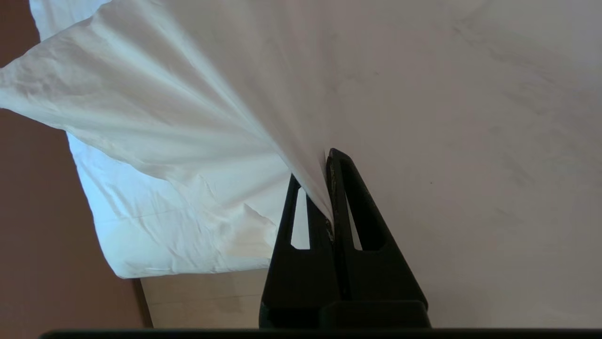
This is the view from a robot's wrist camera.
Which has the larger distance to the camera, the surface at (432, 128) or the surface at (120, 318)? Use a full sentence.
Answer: Between the surface at (432, 128) and the surface at (120, 318), the more distant from the lens is the surface at (120, 318).
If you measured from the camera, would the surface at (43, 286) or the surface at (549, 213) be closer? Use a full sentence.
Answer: Depth-wise, of the surface at (43, 286) and the surface at (549, 213), the nearer is the surface at (549, 213).
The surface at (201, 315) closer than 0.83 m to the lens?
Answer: nope
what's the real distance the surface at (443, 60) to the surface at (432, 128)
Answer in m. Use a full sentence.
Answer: The surface at (443, 60) and the surface at (432, 128) are 0.08 m apart.
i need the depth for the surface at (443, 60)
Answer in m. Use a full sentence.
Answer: The depth of the surface at (443, 60) is 0.37 m.
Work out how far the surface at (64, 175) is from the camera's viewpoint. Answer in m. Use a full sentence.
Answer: The camera's distance to the surface at (64, 175) comes out to 1.45 m.
